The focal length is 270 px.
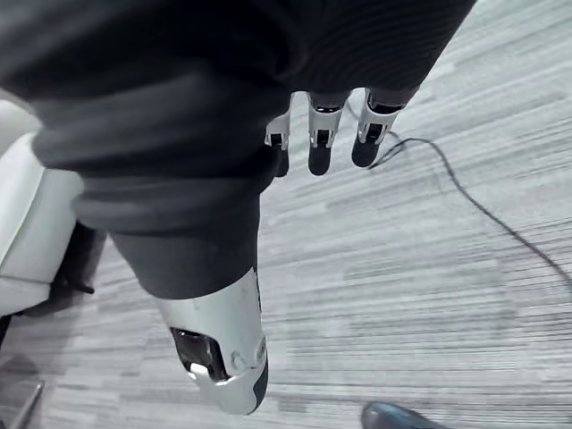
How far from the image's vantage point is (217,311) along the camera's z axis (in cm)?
7.1

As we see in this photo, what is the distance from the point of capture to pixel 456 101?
624 millimetres

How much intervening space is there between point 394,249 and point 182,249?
23.18 inches

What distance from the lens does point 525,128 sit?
1.758 feet

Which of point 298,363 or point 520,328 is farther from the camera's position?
point 298,363

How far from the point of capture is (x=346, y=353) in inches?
21.93

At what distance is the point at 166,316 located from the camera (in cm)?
7.3

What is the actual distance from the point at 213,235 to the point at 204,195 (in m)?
0.010

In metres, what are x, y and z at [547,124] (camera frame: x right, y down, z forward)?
(0.526, -0.195, 0.518)

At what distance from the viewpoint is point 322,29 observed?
5.5 centimetres

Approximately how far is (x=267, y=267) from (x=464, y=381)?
1.532 feet

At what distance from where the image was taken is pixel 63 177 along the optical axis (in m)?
1.030

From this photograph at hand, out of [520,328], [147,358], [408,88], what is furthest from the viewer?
[147,358]

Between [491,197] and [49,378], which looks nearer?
[491,197]

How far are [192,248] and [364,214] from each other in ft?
2.047

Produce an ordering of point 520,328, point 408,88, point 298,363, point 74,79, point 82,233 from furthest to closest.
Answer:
point 82,233 > point 298,363 > point 520,328 > point 408,88 > point 74,79

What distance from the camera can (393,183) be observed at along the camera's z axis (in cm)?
63.3

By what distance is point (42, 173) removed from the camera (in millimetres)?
972

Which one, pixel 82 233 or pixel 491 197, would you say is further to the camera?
pixel 82 233

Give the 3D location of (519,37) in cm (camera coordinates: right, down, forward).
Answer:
(55.0, -42.7, 59.9)

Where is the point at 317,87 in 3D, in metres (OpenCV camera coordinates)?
(0.011, -0.041, 0.080)

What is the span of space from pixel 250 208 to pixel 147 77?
0.108ft

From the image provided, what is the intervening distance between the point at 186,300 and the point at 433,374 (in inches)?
22.18
